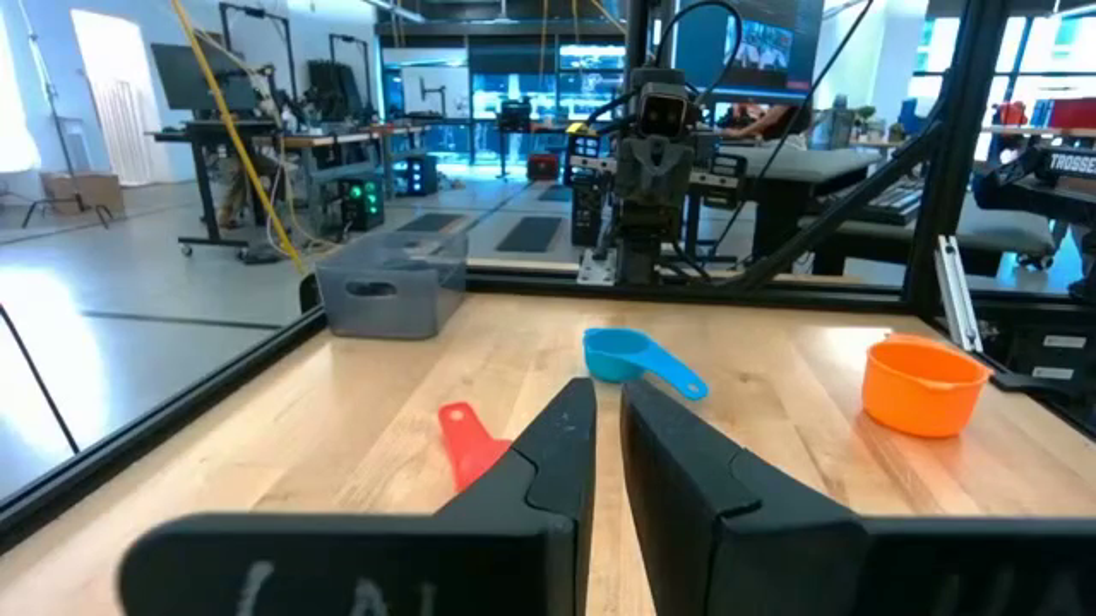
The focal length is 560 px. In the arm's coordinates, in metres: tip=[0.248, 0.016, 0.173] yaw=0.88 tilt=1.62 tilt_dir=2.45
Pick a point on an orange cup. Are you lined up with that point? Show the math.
Orange cup: at (930, 385)
Going straight down, the gripper lands: below the image
Gap right in the image: about 0.278 m
Gap up in the image: about 0.283 m
Image right, in the arm's axes = (cos(yaw), sin(yaw)) = (cos(0.88), sin(0.88)) = (0.637, 0.771)
Image up, in the arm's axes = (-sin(yaw), cos(yaw)) = (-0.771, 0.637)
Move = gap right * image right + gap up * image up = 0.278 * (0.637, 0.771) + 0.283 * (-0.771, 0.637) = (-0.041, 0.395) m
Target = tip + move = (0.248, 0.016) + (-0.041, 0.395) = (0.207, 0.411) m
Distance to move = sqrt((-0.041)^2 + 0.395^2) = 0.397 m
Lined up (within 0.02 m)? 0.397 >= 0.02, so no
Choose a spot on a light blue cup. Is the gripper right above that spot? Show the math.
Light blue cup: at (625, 353)
Going straight down, the gripper lands: below the image
Gap right in the image: about 0.057 m
Gap up in the image: about 0.372 m
Image right, in the arm's axes = (cos(yaw), sin(yaw)) = (cos(0.88), sin(0.88)) = (0.637, 0.771)
Image up, in the arm's axes = (-sin(yaw), cos(yaw)) = (-0.771, 0.637)
Move = gap right * image right + gap up * image up = 0.057 * (0.637, 0.771) + 0.372 * (-0.771, 0.637) = (-0.251, 0.281) m
Target = tip + move = (0.248, 0.016) + (-0.251, 0.281) = (-0.003, 0.297) m
Distance to move = sqrt((-0.251)^2 + 0.281^2) = 0.377 m
Lined up (within 0.02 m)? 0.377 >= 0.02, so no
